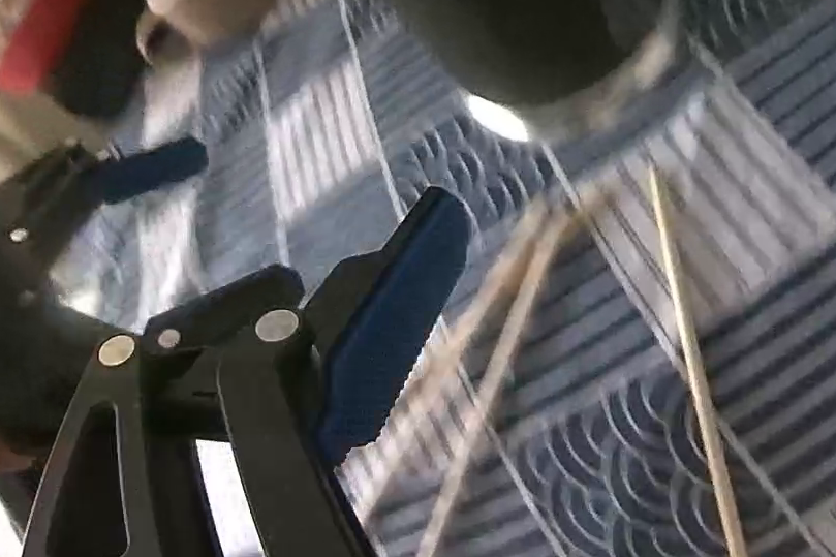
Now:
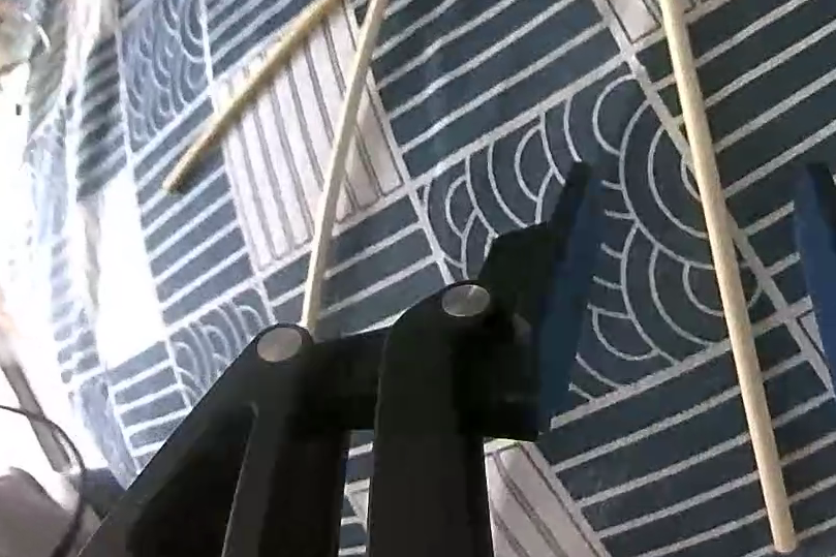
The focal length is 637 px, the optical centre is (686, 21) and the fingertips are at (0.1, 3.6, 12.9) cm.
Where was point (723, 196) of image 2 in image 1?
[728, 454]
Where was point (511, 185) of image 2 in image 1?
[583, 445]
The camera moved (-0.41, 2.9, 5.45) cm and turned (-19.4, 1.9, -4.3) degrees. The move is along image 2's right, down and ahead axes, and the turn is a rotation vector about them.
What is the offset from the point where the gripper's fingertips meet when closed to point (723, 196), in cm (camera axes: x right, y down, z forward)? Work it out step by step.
Match in image 1: (728, 454)
Lens distortion: too large to triangulate
Depth ≈ 14.5 cm
Right of the camera = (x − centre x) × depth / focal length = (723 − 686) × 14.5 / 637 = 0.8 cm
Down from the camera = (y − centre y) × depth / focal length = (196 − 21) × 14.5 / 637 = 4.0 cm
From the fingertips = (right, down, depth) − fingertips = (0.8, 4.0, 14.5) − (0.1, 3.6, 12.9) = (0.7, 0.4, 1.6) cm
Between the fingers? maybe
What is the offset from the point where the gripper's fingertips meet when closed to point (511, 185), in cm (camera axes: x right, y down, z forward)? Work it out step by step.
Match in image 1: (583, 445)
Lens distortion: too large to triangulate
Depth ≈ 15.7 cm
Right of the camera ≈ -4.6 cm
Down from the camera ≈ 4.2 cm
From the fingertips = (right, down, depth) − fingertips = (-4.6, 4.2, 15.7) − (0.1, 3.6, 12.9) = (-4.7, 0.6, 2.8) cm
Between the fingers? no
